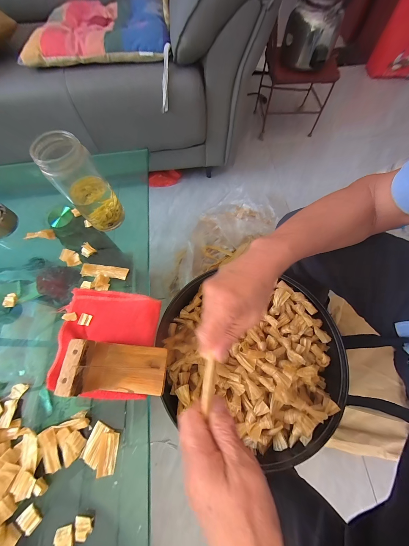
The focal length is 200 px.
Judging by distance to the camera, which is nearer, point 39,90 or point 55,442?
point 55,442

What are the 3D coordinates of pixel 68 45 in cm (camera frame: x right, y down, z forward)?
(-36.2, -60.5, 53.1)

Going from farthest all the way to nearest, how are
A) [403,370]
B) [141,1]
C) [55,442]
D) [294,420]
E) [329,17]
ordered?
[329,17] > [141,1] > [403,370] > [294,420] > [55,442]

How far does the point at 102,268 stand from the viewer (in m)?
0.36

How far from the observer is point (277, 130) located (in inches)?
42.57

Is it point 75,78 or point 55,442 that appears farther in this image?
point 75,78

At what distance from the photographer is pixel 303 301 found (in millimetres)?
379

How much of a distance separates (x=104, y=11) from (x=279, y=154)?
902 millimetres

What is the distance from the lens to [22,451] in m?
0.26

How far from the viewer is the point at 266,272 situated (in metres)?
0.23

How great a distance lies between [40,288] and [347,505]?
3.571ft

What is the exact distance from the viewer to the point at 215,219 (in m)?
0.77

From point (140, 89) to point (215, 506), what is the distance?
34.23 inches

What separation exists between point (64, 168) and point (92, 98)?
21.37 inches

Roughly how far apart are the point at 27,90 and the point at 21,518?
0.92 m

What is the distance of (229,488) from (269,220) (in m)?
0.83

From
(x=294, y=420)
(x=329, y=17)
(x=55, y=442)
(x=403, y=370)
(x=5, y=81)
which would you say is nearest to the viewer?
(x=55, y=442)

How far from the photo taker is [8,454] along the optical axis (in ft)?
0.84

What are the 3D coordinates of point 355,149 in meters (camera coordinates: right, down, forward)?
(0.962, -0.785, 1.273)

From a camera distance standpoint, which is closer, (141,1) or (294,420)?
(294,420)

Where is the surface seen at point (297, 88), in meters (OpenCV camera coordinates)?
(0.517, -1.024, 1.108)

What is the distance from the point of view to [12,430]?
10.82 inches

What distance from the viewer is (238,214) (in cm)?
87.8
